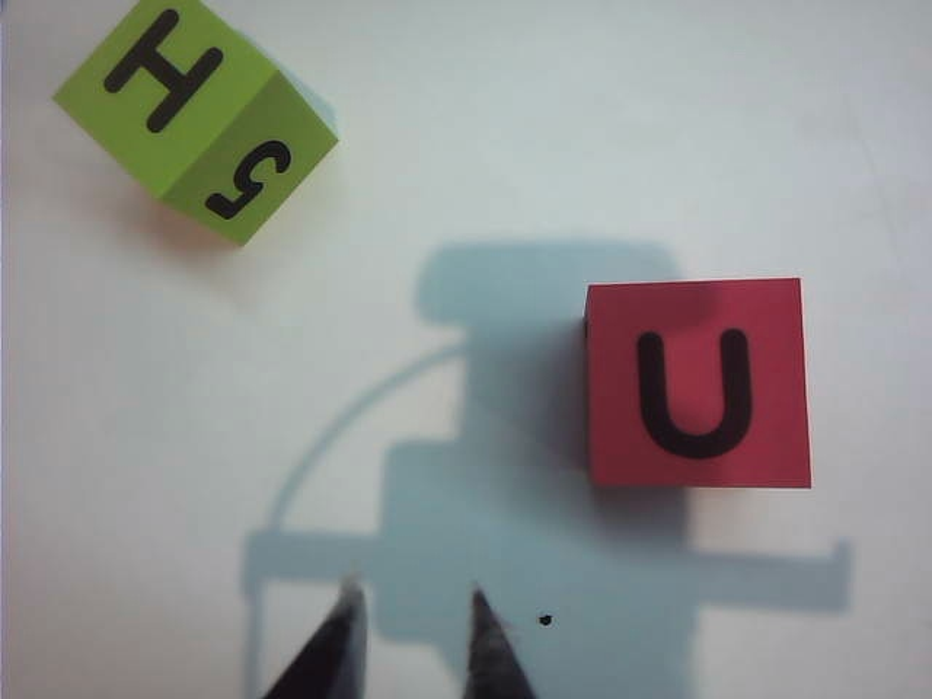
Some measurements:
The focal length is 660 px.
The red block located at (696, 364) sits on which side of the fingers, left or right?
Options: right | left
right
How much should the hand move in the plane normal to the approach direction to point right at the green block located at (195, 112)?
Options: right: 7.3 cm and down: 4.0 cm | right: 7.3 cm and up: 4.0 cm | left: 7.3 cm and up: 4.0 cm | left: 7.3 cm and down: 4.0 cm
left: 7.3 cm and up: 4.0 cm
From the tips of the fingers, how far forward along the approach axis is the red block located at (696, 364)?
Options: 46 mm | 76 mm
76 mm
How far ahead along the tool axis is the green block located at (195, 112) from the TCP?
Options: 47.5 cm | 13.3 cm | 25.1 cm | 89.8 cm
13.3 cm
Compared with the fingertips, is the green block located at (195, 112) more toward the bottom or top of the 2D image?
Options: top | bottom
top
